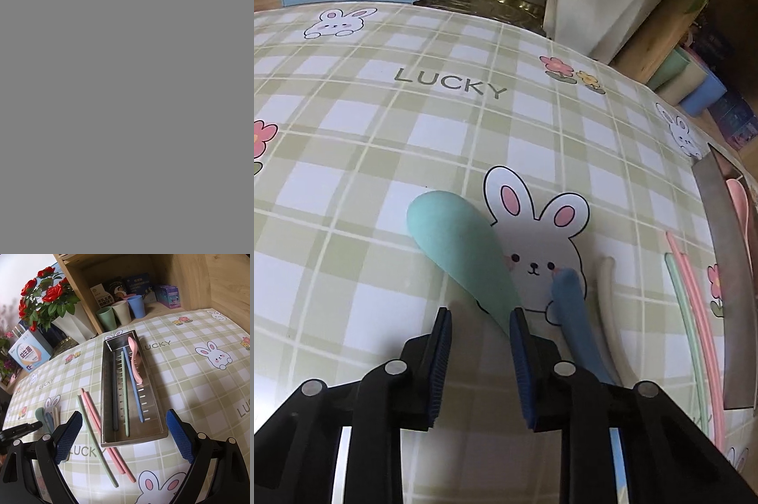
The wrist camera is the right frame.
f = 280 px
(1) How far are the blue spoon at x=573, y=314 and the mint spoon at x=463, y=250 from each other?
1: 2.7 inches
2: 8.9 inches
3: 4.0 inches
4: 5.9 inches
Solution: 1
(2) How much does the mint spoon at x=463, y=250 measure along its longest side?
1: 1.4 inches
2: 3.0 inches
Solution: 2
(3) Let's figure out how wide the mint spoon at x=463, y=250 is.
1: 1.3 inches
2: 0.8 inches
Solution: 1
